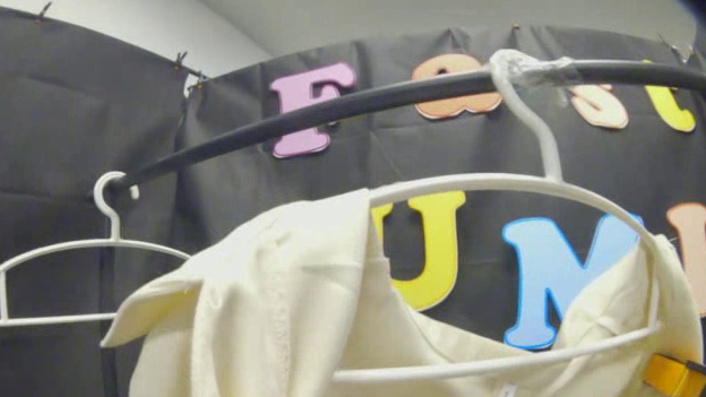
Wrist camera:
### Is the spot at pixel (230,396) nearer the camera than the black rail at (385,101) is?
yes

